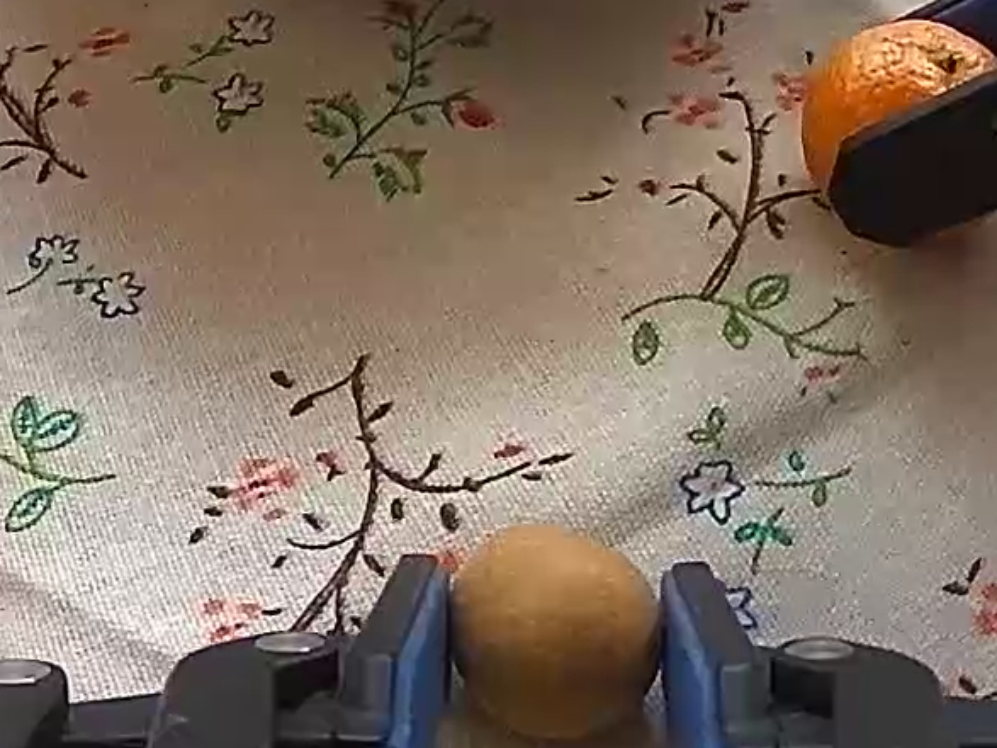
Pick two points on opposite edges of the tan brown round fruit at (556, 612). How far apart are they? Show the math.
True span: about 2.6 cm
Edge pixels: (556, 526), (556, 742)
Apparent span = 742 - 526 = 216 px
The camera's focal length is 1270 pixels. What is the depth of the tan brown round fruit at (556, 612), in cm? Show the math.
Distance from the camera = focal length * true span / apparent span = 1270 * 2.6 / 216 = 15.3 cm
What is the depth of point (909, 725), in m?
0.09
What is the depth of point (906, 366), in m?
0.19
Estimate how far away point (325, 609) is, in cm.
16.7
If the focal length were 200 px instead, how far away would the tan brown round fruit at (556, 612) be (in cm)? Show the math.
Distance from the camera = focal length * true span / apparent span = 200 * 2.6 / 216 = 2.4 cm
